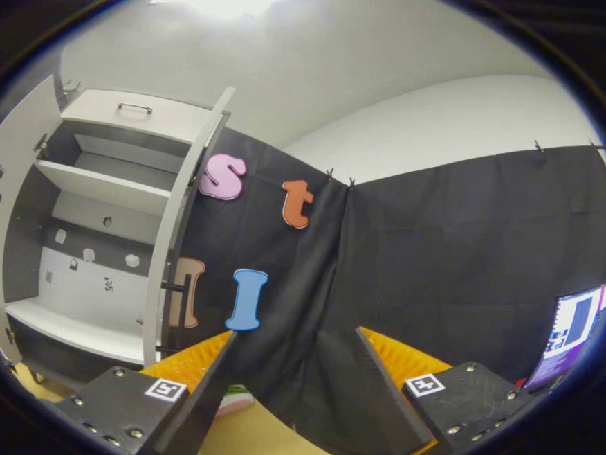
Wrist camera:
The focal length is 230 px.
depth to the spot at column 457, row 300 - 23.9 in.
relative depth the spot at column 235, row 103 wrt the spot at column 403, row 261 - 26.5 in.
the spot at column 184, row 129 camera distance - 18.2 in.
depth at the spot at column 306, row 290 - 39.9 in.
